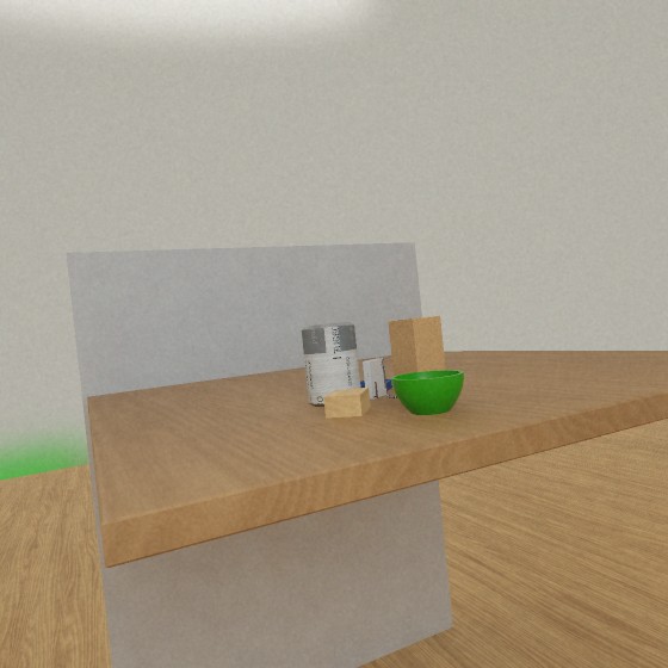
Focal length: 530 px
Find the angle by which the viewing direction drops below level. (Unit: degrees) approx. 1 degree
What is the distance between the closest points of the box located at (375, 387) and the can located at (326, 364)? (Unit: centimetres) approx. 0.6 cm
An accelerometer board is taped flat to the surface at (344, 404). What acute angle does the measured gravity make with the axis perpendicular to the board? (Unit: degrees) approx. 90 degrees
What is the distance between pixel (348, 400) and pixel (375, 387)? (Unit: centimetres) approx. 12.8 cm
